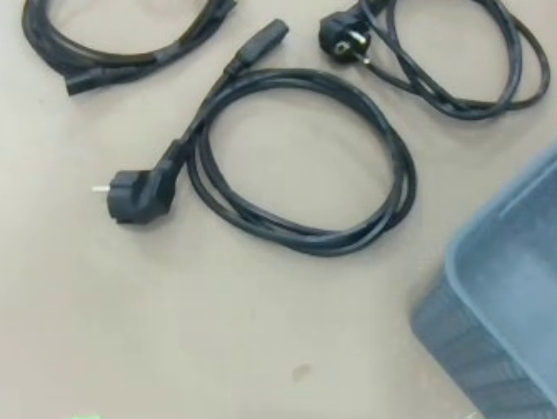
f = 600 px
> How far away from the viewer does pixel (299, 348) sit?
0.387 metres.
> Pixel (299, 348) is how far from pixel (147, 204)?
0.135 metres.
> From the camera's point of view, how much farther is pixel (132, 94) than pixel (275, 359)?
0.071 metres.
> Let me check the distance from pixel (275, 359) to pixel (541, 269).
0.199 metres.
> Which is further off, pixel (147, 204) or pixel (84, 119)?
Pixel (84, 119).
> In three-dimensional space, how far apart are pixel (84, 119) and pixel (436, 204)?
0.270 metres.
